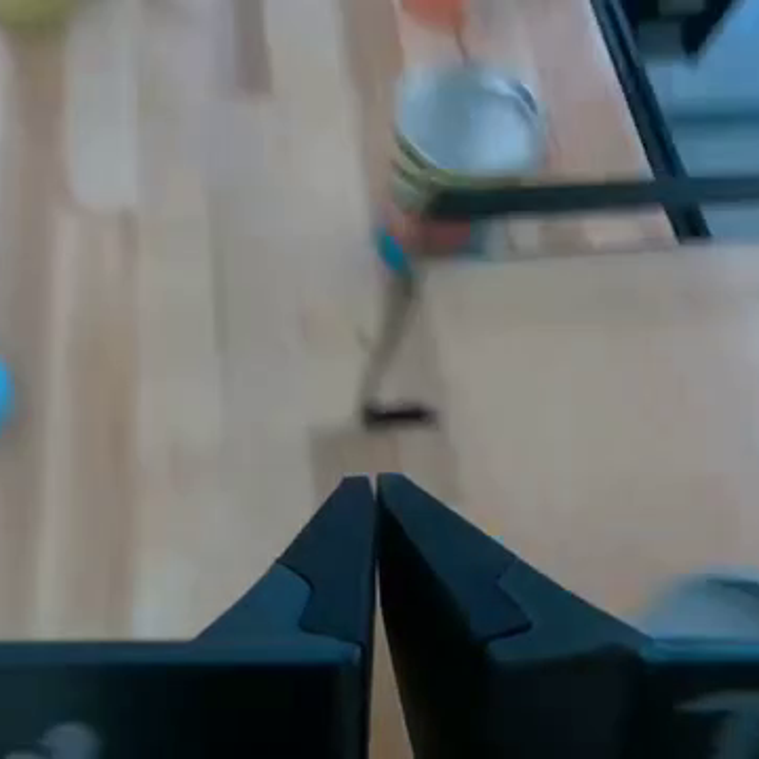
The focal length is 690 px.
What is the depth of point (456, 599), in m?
0.07
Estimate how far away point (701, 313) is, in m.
0.38
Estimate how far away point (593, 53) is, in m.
0.46
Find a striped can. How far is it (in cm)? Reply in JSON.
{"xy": [466, 112], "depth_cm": 30.5}
